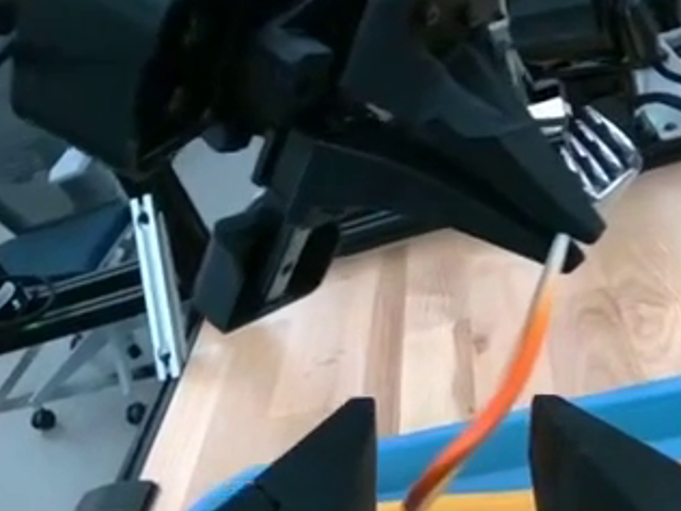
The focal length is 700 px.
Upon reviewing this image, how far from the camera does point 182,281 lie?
1.971 ft

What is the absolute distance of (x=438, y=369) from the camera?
1.424 feet

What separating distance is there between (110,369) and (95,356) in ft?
0.335

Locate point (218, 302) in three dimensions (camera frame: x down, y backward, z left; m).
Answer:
(0.016, -0.234, 0.040)

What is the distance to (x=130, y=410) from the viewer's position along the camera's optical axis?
2020 millimetres

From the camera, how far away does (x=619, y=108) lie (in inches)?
20.05

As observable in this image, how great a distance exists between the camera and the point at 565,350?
0.402m

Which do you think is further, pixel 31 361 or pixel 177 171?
pixel 31 361

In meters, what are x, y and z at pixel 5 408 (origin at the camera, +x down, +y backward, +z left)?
(0.518, -2.364, 1.123)

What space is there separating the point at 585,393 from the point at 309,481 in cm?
33.1

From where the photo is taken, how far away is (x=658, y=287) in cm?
41.4

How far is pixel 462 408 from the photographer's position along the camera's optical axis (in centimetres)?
39.8

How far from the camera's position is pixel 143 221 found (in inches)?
22.79

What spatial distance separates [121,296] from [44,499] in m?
1.471

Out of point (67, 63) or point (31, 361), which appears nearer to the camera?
point (67, 63)

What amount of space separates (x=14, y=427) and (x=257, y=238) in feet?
7.592

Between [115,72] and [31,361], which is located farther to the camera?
[31,361]
